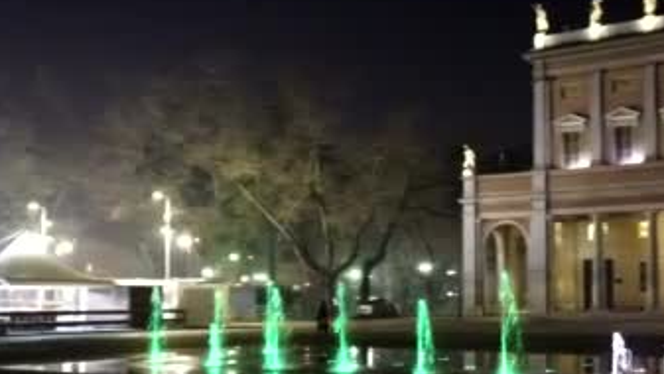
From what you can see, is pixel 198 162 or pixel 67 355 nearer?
pixel 67 355

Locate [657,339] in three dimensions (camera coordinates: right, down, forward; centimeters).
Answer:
(1102, 517, 3673)

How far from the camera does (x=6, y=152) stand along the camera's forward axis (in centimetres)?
6743

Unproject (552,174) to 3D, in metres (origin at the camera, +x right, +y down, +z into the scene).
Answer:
(11.67, -0.70, 58.16)

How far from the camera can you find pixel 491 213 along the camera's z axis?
2395 inches

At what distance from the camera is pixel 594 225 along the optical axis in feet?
185

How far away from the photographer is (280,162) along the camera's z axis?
59748mm

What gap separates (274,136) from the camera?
60607mm

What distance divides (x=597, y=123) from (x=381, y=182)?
40.8ft

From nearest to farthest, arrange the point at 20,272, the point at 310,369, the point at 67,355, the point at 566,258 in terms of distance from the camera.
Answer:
the point at 310,369 < the point at 67,355 < the point at 20,272 < the point at 566,258

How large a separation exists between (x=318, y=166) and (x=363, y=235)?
233 inches

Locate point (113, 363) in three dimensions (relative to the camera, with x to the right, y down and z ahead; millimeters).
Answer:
(-5444, 4415, 28173)

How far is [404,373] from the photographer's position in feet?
77.2

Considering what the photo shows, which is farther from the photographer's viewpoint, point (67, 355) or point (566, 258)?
point (566, 258)

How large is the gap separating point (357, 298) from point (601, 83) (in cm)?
2293

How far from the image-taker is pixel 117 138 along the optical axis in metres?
63.3

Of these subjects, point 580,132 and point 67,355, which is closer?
point 67,355

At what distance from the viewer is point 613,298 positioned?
5773 cm

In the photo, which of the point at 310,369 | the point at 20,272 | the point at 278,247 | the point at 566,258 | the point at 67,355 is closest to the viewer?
the point at 310,369

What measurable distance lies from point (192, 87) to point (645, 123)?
24.0 m

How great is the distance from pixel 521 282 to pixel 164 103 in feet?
73.3

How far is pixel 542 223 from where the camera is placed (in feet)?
191

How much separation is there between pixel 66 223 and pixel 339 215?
19.0 metres
